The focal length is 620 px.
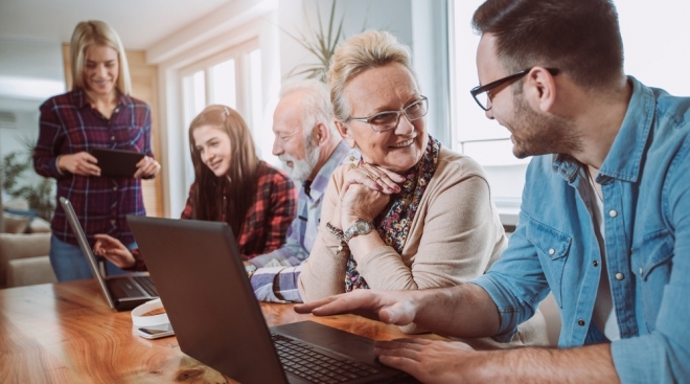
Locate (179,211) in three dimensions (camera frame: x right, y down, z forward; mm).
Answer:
(-1059, 127, 3930)

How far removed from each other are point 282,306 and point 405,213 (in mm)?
381

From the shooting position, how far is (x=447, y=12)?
2.92 meters

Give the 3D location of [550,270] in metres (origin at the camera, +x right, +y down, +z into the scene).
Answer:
(0.40, 0.15, 1.18)

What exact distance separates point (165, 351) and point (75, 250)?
2.43 meters

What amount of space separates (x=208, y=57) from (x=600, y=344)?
368 cm

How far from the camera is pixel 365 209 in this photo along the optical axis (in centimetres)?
156

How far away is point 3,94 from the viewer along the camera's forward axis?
3555mm

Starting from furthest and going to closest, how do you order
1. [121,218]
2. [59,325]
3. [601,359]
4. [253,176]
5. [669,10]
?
[121,218] > [253,176] > [669,10] > [59,325] > [601,359]

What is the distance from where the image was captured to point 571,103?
3.35ft

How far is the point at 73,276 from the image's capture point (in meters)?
3.29

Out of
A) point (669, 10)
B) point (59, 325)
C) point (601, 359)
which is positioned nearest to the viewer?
point (601, 359)

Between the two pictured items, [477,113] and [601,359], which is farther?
[477,113]

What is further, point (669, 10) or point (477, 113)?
point (477, 113)

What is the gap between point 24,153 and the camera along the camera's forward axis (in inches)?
140

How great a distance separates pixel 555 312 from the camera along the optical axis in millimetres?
1863

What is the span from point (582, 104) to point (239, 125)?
2.05 m

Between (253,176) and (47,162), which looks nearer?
(253,176)

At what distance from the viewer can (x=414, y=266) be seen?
1426mm

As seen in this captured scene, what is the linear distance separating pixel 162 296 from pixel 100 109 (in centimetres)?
268

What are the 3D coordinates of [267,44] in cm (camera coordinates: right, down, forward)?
(-49, -93, 388)

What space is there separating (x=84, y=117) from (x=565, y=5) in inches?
118

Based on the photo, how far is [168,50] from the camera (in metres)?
3.86
